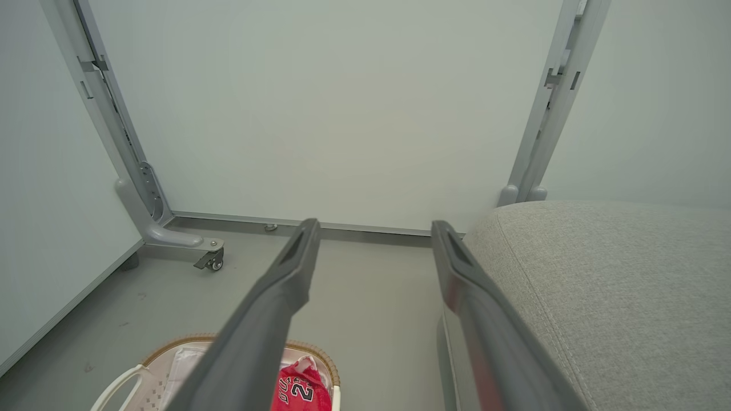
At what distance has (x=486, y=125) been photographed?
0.62m

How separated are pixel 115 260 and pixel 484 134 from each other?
3.005 feet

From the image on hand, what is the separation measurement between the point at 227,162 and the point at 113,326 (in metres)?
0.46

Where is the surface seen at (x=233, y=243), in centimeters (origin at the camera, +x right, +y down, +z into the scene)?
(-40.3, 11.9, 85.2)

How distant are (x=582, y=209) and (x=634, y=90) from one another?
380 millimetres

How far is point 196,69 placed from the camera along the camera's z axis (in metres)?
0.61

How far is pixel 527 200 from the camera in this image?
0.70 metres

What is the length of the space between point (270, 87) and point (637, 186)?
2.951 ft

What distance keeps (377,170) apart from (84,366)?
29.40 inches

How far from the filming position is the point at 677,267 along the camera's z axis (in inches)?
10.80

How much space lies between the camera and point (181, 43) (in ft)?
1.92

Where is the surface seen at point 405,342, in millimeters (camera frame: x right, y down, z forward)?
(86, 289, 584)

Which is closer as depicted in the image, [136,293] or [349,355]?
[349,355]

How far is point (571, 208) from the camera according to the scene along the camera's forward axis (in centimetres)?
39.2

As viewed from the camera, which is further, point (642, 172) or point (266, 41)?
point (642, 172)

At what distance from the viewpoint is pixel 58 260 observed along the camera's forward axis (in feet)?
1.71

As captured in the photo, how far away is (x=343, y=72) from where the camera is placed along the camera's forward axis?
592 mm

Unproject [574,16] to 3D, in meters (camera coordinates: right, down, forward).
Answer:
(0.395, -0.355, 0.505)

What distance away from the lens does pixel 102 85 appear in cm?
62.2

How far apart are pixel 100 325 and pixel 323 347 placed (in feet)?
1.69

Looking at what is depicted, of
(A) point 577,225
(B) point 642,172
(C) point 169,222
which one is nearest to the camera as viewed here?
(A) point 577,225

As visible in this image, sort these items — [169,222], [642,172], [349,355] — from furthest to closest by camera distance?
[169,222] → [642,172] → [349,355]

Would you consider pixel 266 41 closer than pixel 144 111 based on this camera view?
Yes
